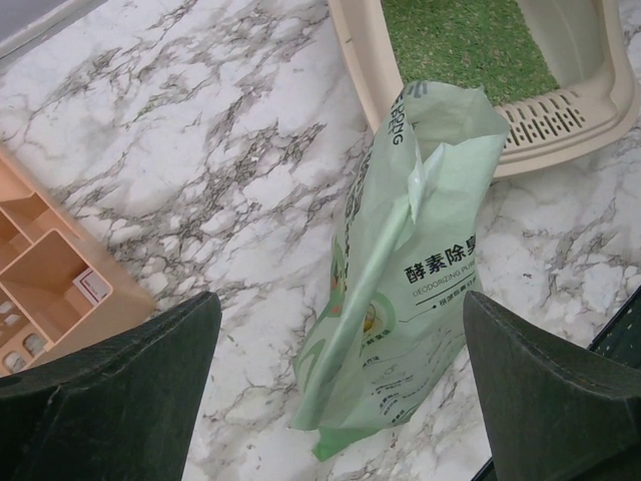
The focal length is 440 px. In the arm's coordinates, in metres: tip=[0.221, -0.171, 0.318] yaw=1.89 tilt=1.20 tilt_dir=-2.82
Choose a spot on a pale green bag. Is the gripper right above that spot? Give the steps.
Pale green bag: pixel (404, 291)
Spot straight below the gripper: (343, 329)
Error right in the image ≈ 0.037 m
Error up in the image ≈ 0.029 m
Image right, in the arm's axes = (cos(yaw), sin(yaw)) = (cos(1.89), sin(1.89)) = (-0.314, 0.949)
Image up, in the arm's axes = (-sin(yaw), cos(yaw)) = (-0.949, -0.314)
Move = error right * image right + error up * image up = 0.037 * (-0.314, 0.949) + 0.029 * (-0.949, -0.314) = (-0.039, 0.026) m
Target = tip + move = (0.221, -0.171) + (-0.039, 0.026) = (0.182, -0.145) m
Distance to move = sqrt((-0.039)^2 + 0.026^2) = 0.047 m
Lined up (within 0.02 m)? 0.047 >= 0.02, so no
